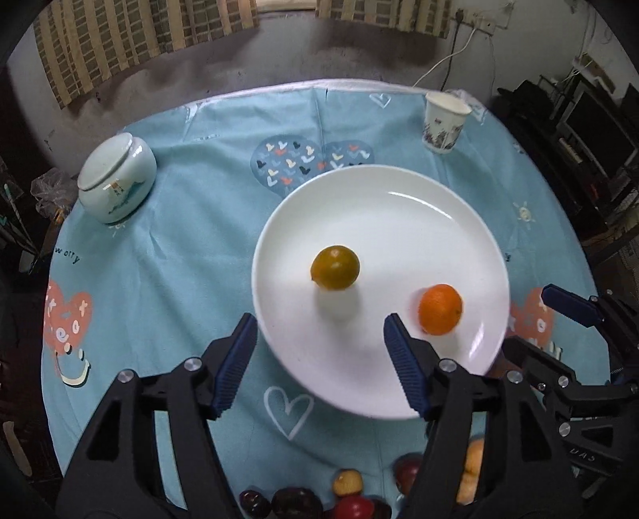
Query: What is the depth value of the surface at 502,281? Answer in a sentence.
Result: Along the camera's viewing axis, the surface at 502,281 is 20.3 cm out.
Query: depth of the surface at 324,100
Answer in a sentence.
Result: From the look of it, the surface at 324,100 is 36.9 cm from the camera.
Query: please estimate depth for the surface at 156,304
Answer in a sentence.
Result: Relative to the camera, the surface at 156,304 sits at a depth of 21.4 cm.
Query: Can you measure the surface at 488,294 to the surface at 479,213? Answer in a sentence.
Result: Going straight from the surface at 488,294 to the surface at 479,213 covers 12.0 cm.
Query: What's the range from the camera to the surface at 323,114? Answer in a sentence.
Result: From where the picture was taken, the surface at 323,114 is about 35.1 cm away.
Query: Tell which is farther away: the surface at 175,345 or the surface at 479,213. Answer in a sentence.
Result: Of the surface at 175,345 and the surface at 479,213, the one with the larger depth is the surface at 479,213.
Query: Where along the depth axis is the surface at 488,294, counting from the camera? Answer in a sentence.
Result: Seen from the camera, the surface at 488,294 lies at a depth of 21.1 cm.
